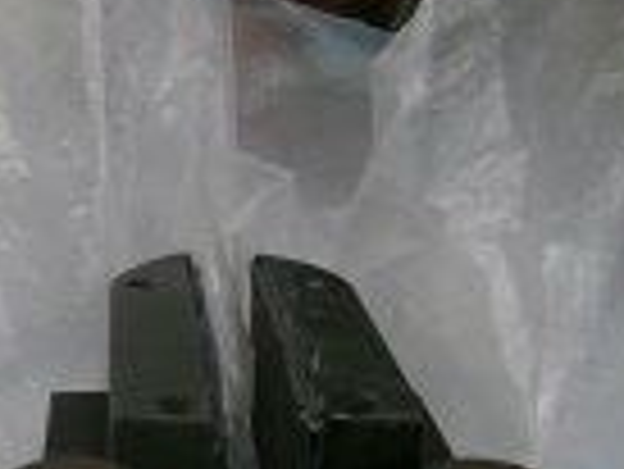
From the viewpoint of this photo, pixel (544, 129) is 146 mm away.
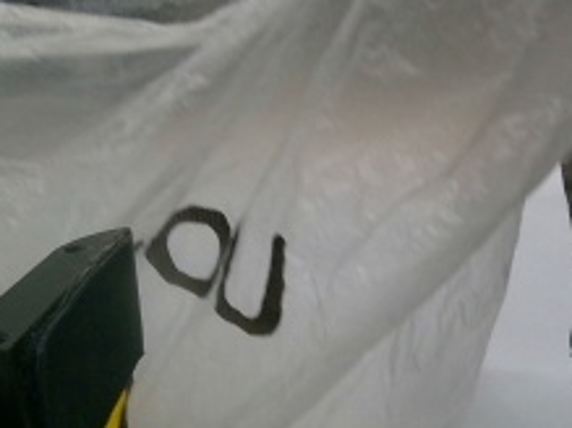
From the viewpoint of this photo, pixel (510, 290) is 319 mm away.
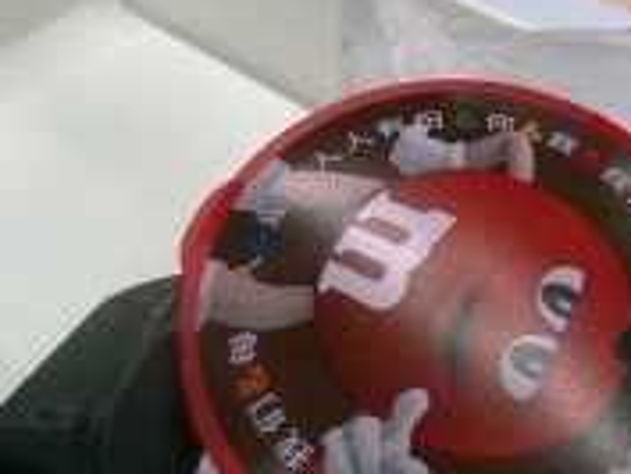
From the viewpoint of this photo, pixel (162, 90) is 403 mm away.
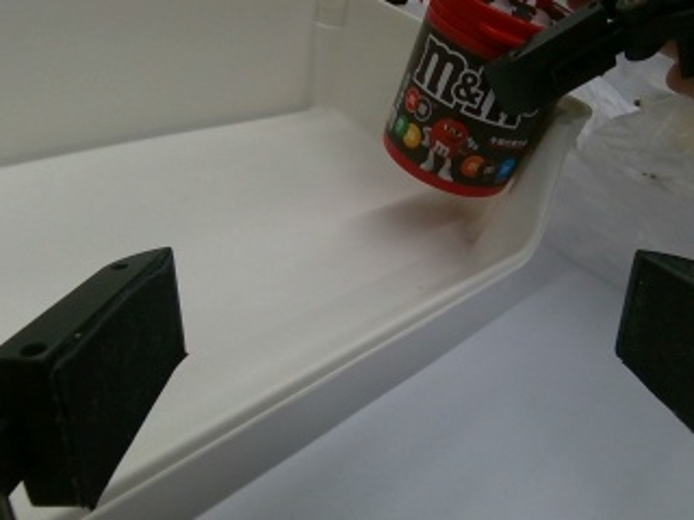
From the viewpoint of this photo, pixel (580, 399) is 191 mm away.
